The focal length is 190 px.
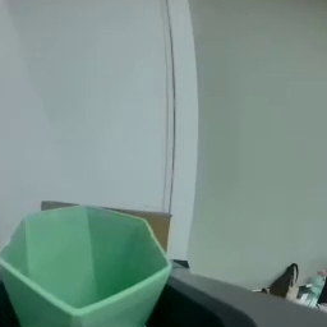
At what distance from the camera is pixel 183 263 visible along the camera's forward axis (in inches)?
31.96

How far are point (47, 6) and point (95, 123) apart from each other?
801mm

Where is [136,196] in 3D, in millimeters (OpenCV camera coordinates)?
(-118, 146, 865)

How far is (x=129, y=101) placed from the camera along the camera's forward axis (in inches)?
34.00

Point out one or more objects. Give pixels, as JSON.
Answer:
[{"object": "cup", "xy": [82, 276]}]

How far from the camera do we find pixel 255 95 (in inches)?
44.19

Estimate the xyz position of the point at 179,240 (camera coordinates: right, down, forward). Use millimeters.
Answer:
(83, 336, 853)

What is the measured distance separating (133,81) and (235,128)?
60.5 centimetres

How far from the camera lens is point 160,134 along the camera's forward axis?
0.873m

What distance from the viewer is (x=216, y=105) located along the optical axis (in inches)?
43.46

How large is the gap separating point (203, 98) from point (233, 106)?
0.167 meters

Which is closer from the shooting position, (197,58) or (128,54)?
(128,54)

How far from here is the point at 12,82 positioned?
2.661 ft

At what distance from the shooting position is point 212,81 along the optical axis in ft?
3.607

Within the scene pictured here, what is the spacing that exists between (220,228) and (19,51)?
5.014ft

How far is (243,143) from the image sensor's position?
1.121 m

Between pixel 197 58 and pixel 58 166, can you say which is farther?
pixel 197 58
